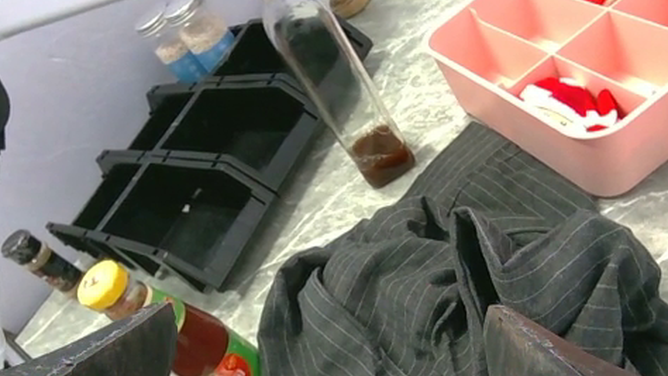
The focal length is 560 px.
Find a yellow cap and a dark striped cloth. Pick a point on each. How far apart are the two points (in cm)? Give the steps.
Yellow cap: at (104, 280), depth ≈ 35.7 cm
Dark striped cloth: at (371, 326), depth ≈ 42.9 cm
Difference in the image plane ≈ 18.0 cm
Depth difference = 42.9 - 35.7 = 7.2 cm
Straight-line distance = √(difference in the image plane² + depth difference²) = √(18.0² + 7.2²) = 19.4 cm
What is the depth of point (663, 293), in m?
0.373
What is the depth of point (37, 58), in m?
0.736
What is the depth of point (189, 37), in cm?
72.8
